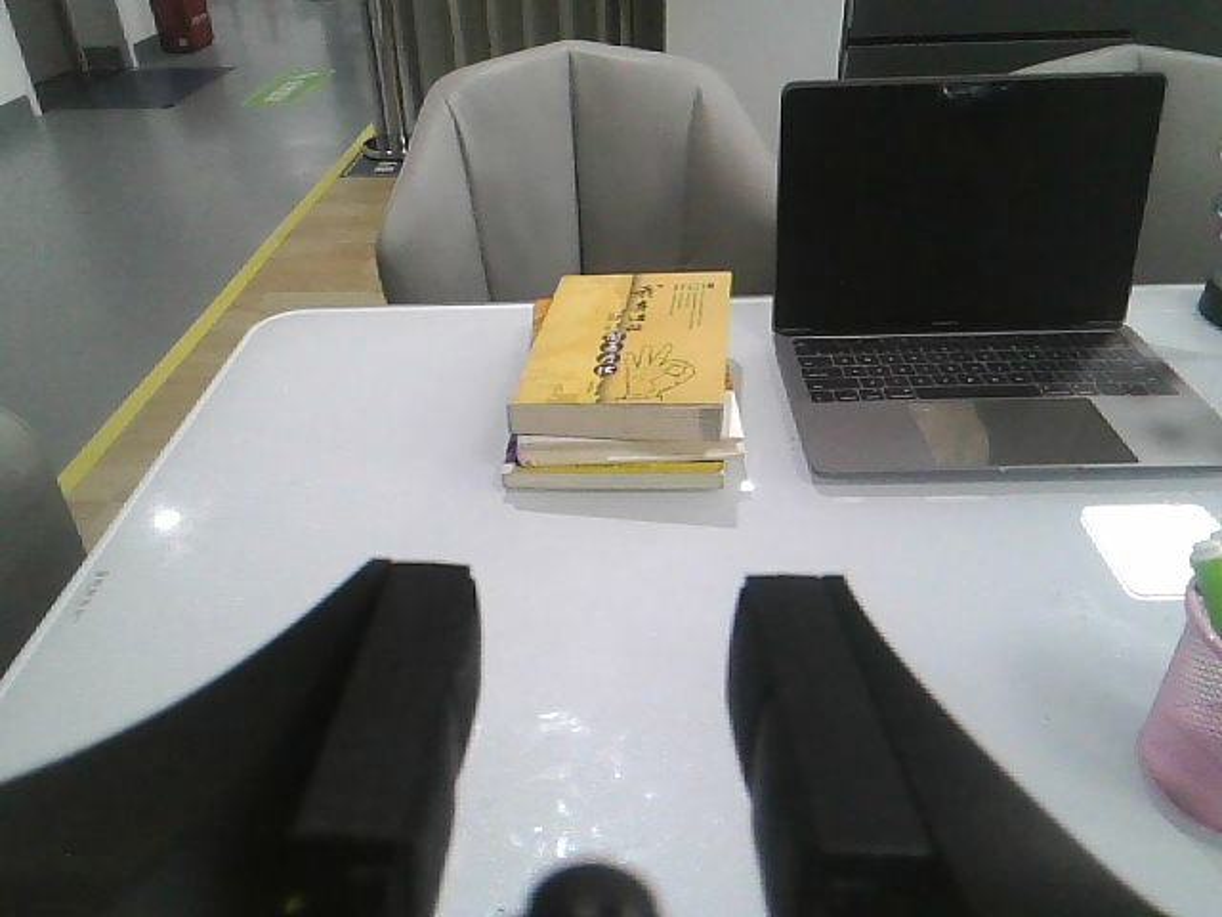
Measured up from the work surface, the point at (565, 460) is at 0.020 m.
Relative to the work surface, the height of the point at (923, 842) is 0.326 m.
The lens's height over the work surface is 0.392 m.
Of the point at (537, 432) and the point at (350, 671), the point at (350, 671) is higher.
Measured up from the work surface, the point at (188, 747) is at 0.331 m.
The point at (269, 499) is 0.000 m above the work surface.
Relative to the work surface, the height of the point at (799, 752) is 0.324 m.
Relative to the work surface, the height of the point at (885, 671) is 0.319 m.
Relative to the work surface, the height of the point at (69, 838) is 0.336 m.
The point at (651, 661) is 0.000 m above the work surface.
